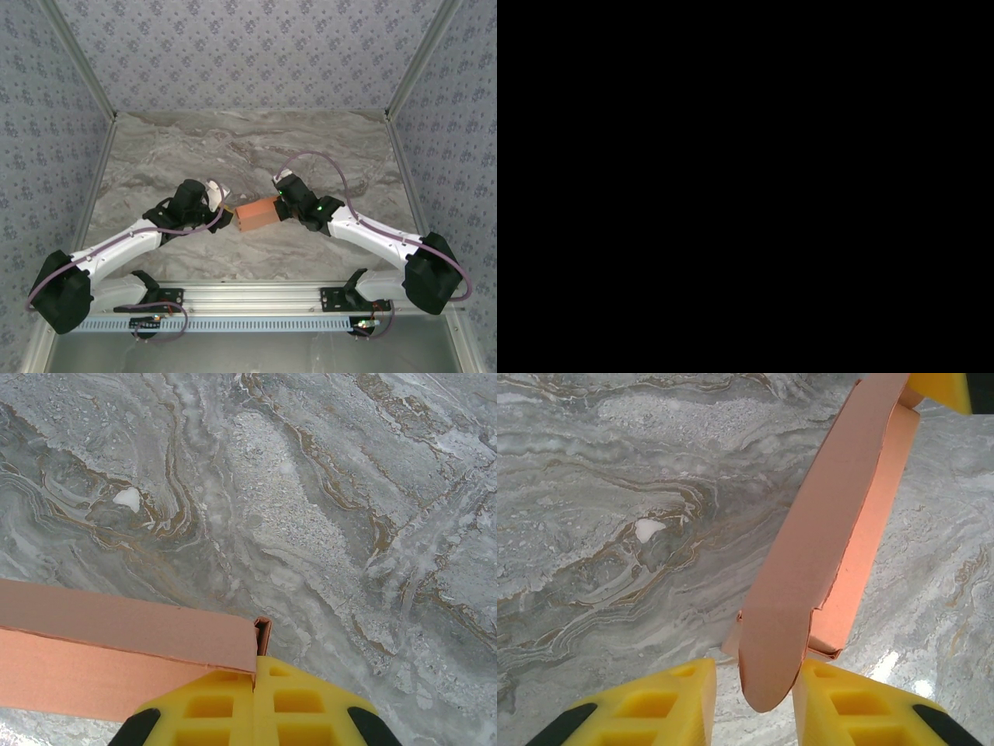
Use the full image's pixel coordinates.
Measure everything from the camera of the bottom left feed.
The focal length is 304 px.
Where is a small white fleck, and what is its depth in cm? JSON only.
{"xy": [126, 497], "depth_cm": 23.2}
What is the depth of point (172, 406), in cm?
25.8
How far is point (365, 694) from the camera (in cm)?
20.5
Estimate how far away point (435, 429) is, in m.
0.272
